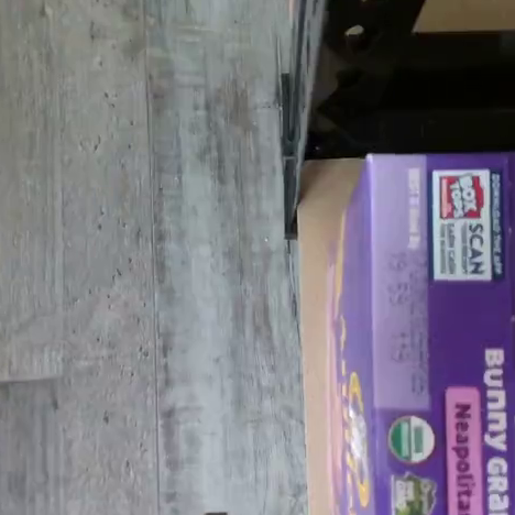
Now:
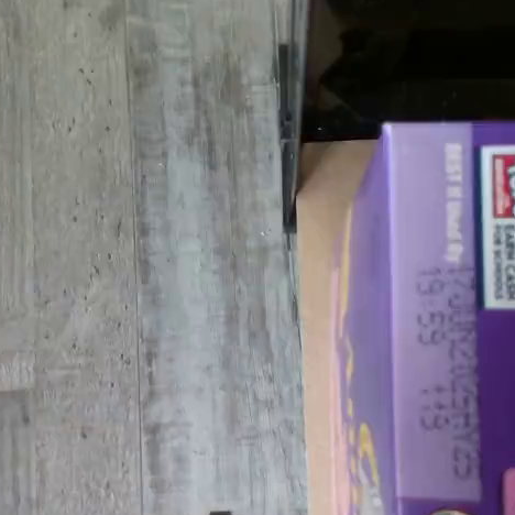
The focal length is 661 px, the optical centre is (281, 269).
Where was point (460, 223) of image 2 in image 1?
[418, 223]
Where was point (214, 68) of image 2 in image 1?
[223, 94]
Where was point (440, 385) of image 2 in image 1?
[403, 332]
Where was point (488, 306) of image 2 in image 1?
[436, 278]
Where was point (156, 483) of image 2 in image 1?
[171, 461]
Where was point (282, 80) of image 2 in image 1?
[284, 105]
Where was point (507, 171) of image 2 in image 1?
[450, 187]
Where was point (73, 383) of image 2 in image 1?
[97, 373]
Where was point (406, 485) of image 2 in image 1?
[381, 400]
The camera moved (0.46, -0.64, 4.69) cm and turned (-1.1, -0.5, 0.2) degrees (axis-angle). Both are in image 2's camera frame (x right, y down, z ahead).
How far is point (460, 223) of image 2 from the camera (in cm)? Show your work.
In image 1: (418, 223)
Lens distortion: small
Without the rotation = (418, 223) rotated by (1.1, 0.5, -0.2) degrees = (424, 210)
Shift in x = 424 - 460 = -36 px
Pixels from centre = 424 - 281 = 143 px
Depth = (focal length * move right - pixels from centre * move ahead) / shift = (661 * 0.46 - 143 * 4.69) / (-36) = (304.06 - 670.67) / (-36) = -366.61 / (-36) = 10.2 cm
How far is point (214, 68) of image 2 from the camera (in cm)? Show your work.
In image 1: (223, 94)
Lens distortion: small
Without the rotation = (223, 94) rotated by (1.1, 0.5, -0.2) degrees = (228, 81)
Shift in x = 228 - 214 = 14 px
Pixels from centre = 228 - 281 = -53 px
Depth = (focal length * move right - pixels from centre * move ahead) / shift = (661 * 0.46 - (-53) * 4.69) / 14 = (304.06 - (-248.57)) / 14 = 552.63 / 14 = 39.5 cm
